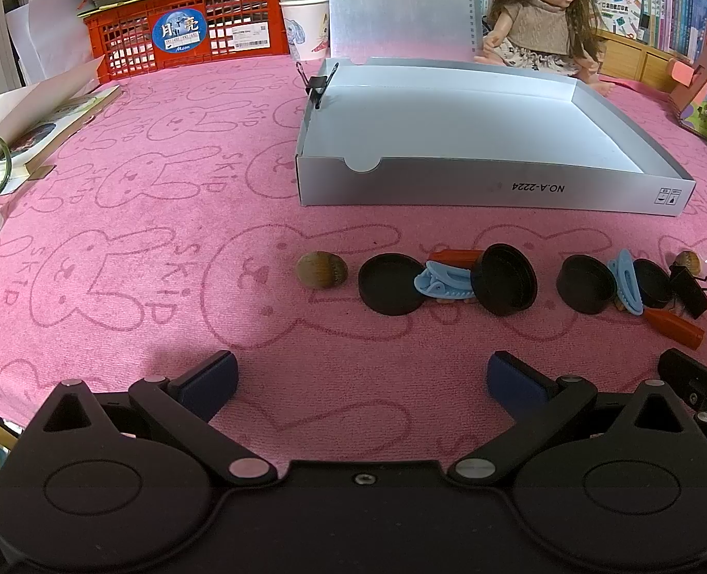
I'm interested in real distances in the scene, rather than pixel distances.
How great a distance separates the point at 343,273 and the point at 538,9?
52.4 centimetres

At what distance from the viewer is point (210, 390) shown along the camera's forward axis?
0.124 metres

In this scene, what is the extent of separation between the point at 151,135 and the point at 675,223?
0.486 m

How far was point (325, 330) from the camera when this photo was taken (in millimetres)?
175

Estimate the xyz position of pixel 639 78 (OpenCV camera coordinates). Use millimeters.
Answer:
(533, -381, 489)

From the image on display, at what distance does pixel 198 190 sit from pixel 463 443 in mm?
230

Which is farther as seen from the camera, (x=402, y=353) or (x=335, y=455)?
(x=402, y=353)

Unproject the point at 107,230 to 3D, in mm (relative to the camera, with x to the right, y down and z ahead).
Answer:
(-172, -37, 226)

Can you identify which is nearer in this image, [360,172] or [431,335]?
[431,335]

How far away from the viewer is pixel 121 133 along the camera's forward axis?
342 mm

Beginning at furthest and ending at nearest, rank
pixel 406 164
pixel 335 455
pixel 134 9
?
pixel 134 9 → pixel 406 164 → pixel 335 455

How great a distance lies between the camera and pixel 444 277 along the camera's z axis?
0.568ft

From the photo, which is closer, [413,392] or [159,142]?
[413,392]

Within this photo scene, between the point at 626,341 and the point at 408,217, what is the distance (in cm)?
14.5

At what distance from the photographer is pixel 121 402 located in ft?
0.277

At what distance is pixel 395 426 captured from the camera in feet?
0.475

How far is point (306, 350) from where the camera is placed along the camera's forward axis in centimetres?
16.8

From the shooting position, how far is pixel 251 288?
0.628 feet

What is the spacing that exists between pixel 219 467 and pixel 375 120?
0.309 metres

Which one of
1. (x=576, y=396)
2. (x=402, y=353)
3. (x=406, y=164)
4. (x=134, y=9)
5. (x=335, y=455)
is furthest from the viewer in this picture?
(x=134, y=9)

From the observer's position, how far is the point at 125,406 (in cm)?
8.3

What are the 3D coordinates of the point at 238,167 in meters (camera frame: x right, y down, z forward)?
(-0.087, -0.088, 0.270)

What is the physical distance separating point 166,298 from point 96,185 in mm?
173
